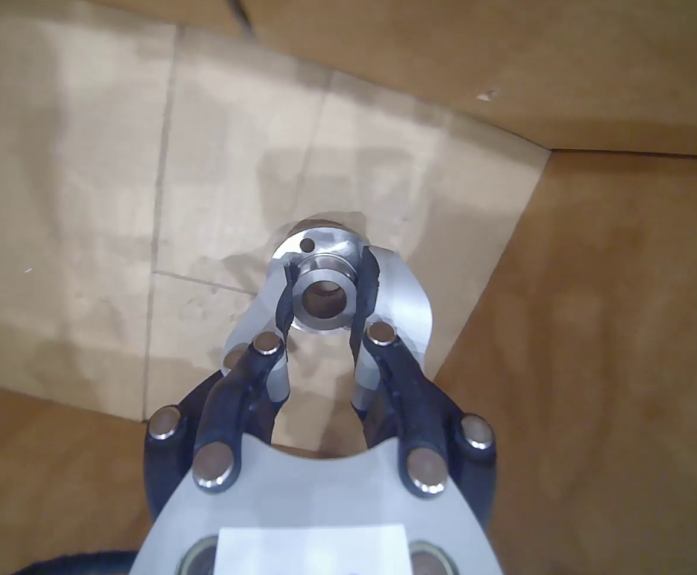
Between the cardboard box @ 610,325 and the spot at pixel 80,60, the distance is 22.5 centimeters.
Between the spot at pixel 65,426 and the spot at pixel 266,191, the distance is 18.7 centimeters.
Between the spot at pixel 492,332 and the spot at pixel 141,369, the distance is 19.8 centimeters.
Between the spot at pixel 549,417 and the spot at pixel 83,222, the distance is 22.0 centimeters.
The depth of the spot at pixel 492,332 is 14.9 centimeters.
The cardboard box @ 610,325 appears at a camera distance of 9.8 centimeters.
